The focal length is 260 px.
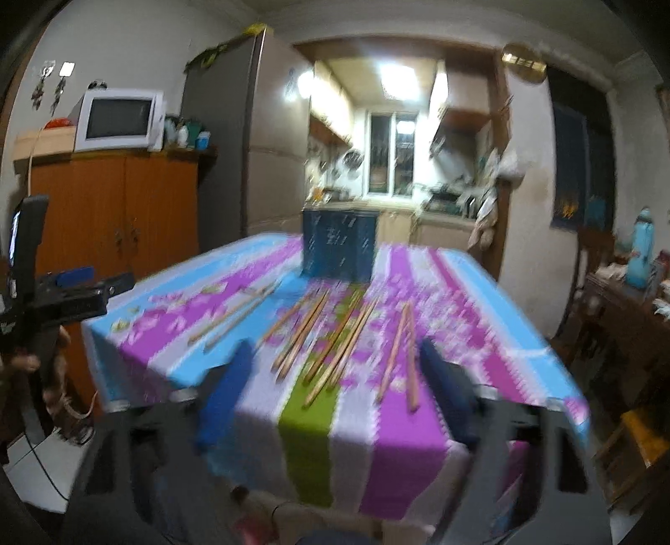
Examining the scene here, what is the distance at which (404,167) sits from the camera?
3527mm

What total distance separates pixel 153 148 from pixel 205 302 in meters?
0.869

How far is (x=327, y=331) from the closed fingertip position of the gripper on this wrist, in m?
0.204

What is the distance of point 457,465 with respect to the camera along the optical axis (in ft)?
0.505

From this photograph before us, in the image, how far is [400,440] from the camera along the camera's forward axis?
169 mm

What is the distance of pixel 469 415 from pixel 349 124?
3777 mm

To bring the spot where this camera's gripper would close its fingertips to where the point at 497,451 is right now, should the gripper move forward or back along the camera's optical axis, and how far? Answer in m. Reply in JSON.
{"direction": "back", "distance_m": 0.082}

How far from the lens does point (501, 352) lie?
278 millimetres

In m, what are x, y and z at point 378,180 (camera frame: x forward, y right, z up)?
(3.665, 0.635, 1.462)

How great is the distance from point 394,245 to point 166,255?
94.1cm

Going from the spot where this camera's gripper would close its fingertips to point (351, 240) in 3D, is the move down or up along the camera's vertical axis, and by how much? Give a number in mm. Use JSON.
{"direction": "up", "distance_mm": 105}

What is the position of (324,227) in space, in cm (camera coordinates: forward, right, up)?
(47.5, -2.2, 9.3)

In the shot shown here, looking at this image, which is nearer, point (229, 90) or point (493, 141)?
point (229, 90)

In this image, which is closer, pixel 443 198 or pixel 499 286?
pixel 499 286

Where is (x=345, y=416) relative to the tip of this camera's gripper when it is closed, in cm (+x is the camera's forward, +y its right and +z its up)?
(6.8, 0.7, -8.2)

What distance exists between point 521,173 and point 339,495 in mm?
1748

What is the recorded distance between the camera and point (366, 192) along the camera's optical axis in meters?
3.702

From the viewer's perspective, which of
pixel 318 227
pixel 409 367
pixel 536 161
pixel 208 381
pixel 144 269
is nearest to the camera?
pixel 208 381

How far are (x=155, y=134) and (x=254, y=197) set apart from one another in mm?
551

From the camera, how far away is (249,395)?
21.2 centimetres

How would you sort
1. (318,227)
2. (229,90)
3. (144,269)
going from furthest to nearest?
1. (229,90)
2. (144,269)
3. (318,227)

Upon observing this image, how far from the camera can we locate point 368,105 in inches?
127.08

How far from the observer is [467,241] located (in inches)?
67.49

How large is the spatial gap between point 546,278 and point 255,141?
6.468 ft

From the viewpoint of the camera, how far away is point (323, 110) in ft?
7.125

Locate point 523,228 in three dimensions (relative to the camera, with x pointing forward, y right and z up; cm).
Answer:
(131.9, 121.1, 31.7)

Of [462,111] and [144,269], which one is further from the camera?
[462,111]
